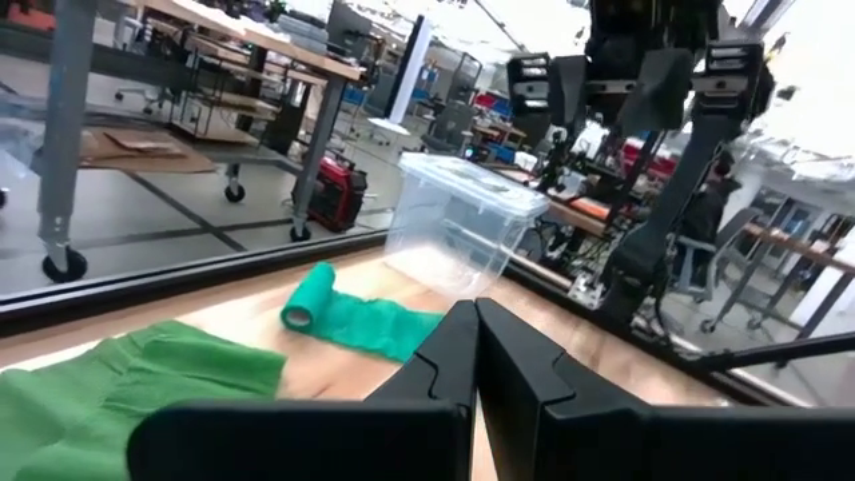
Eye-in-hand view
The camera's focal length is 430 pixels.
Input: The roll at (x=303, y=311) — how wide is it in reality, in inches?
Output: 1.4 inches
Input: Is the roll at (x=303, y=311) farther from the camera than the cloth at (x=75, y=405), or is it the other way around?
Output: the roll
